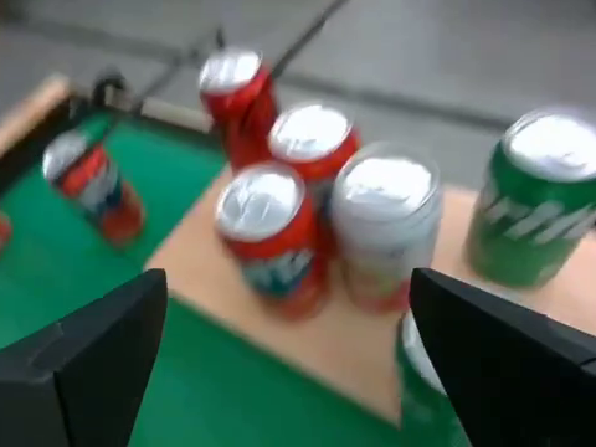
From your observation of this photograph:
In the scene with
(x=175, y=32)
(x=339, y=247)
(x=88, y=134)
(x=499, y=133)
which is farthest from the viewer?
(x=175, y=32)

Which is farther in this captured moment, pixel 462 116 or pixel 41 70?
pixel 41 70

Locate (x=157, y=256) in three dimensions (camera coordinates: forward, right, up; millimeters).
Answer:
(387, -138, -32)

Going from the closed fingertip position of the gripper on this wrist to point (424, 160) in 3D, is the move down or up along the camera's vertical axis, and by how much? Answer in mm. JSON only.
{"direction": "up", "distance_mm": 55}

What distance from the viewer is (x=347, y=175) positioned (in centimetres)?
24.8

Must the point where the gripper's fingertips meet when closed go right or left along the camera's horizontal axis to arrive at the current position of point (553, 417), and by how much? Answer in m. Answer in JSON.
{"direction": "right", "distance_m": 0.040}

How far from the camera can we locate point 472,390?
86 mm

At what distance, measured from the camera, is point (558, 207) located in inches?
9.17

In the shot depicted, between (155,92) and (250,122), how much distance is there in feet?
6.19

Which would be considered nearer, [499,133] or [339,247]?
[339,247]

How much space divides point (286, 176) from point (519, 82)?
1.78 meters

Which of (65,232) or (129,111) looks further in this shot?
(129,111)

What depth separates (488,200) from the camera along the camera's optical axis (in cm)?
26.6

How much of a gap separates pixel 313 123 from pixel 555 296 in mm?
214

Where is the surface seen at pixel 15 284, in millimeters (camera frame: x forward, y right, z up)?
(449, -335, -73)

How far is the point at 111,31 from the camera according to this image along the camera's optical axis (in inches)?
101.76

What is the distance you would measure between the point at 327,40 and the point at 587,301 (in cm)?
206.8

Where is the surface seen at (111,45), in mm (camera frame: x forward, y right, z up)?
(2477, -1196, 1143)

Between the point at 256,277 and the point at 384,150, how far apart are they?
0.367 ft

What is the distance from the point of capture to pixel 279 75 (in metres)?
2.00

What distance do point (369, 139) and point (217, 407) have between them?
4.711 feet

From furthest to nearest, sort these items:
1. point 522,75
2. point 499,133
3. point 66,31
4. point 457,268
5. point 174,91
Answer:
point 66,31 → point 174,91 → point 522,75 → point 499,133 → point 457,268

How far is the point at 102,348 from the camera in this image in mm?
67

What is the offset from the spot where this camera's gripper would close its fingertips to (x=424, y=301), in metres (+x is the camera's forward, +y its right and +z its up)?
(-0.005, 0.031, -0.001)

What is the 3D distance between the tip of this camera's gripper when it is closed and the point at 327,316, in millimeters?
223

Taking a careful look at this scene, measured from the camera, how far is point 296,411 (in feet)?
1.08

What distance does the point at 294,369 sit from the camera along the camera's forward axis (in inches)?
13.78
